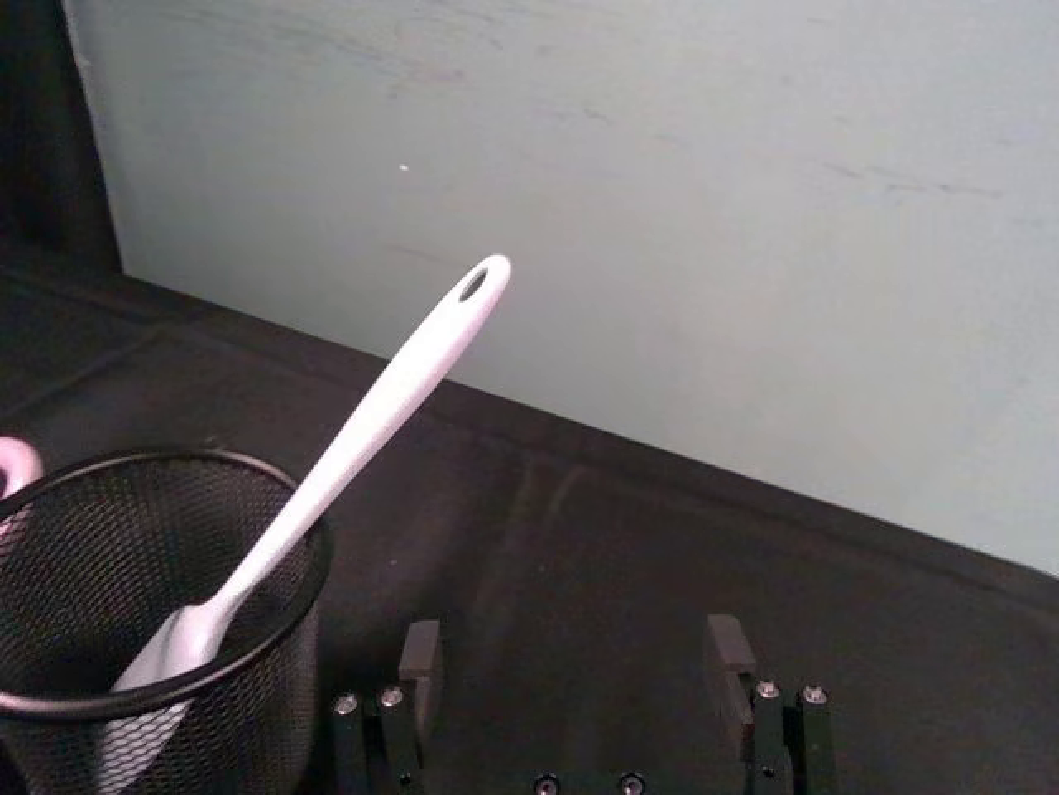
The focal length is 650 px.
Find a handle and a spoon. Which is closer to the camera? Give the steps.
Handle: at (454, 322), depth ≈ 17.3 cm
Spoon: at (189, 636), depth ≈ 19.3 cm
Compare the depths: 17.3 < 19.3
Closer to the camera: handle
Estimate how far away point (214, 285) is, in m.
0.86
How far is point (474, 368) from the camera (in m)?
0.80
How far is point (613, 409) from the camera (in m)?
0.78
